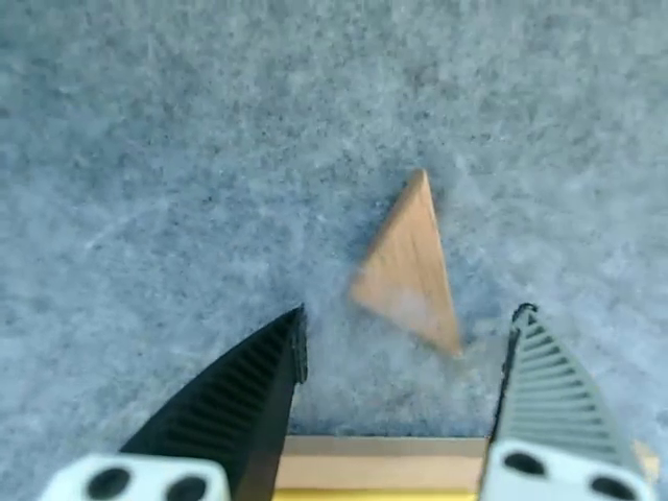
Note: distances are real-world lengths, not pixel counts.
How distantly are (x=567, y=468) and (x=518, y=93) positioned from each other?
79 millimetres

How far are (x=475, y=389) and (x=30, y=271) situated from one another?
0.116 meters

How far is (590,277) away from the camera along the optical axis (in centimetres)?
12.1

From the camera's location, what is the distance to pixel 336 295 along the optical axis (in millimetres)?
118

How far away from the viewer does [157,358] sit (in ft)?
0.393

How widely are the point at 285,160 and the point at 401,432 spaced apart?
0.078 meters

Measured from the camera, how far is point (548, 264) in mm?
119

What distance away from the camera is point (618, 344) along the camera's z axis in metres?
0.125

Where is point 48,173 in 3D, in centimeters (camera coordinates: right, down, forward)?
(-6.5, -1.8, 10.8)

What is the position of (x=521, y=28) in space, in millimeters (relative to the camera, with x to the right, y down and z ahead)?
(42, -50, 107)

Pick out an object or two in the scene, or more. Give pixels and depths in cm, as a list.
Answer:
- plain wooden triangle [407, 271]: 11.2 cm

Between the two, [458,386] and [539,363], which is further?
[458,386]

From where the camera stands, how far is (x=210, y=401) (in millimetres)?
93

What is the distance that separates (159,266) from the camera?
114 millimetres

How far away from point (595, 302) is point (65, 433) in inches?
5.58

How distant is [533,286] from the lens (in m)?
0.120

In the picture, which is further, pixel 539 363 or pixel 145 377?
pixel 145 377
